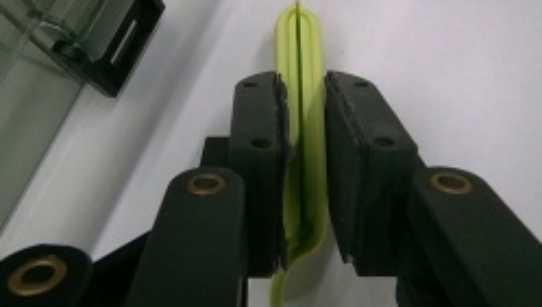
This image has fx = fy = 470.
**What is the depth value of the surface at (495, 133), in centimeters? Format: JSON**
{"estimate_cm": 11.2}

